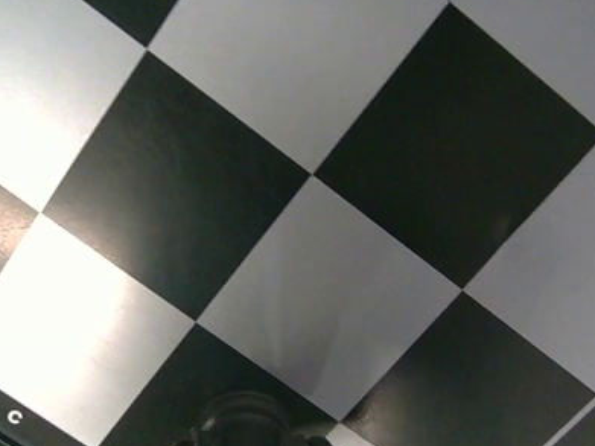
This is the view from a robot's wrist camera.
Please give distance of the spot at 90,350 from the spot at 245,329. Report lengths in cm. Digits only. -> 2.8
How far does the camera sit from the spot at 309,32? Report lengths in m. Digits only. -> 0.090
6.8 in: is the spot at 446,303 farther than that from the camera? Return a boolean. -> False
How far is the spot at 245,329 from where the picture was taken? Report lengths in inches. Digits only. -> 3.9
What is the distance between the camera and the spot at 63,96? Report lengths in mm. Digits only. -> 90
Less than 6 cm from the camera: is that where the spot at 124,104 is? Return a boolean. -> False
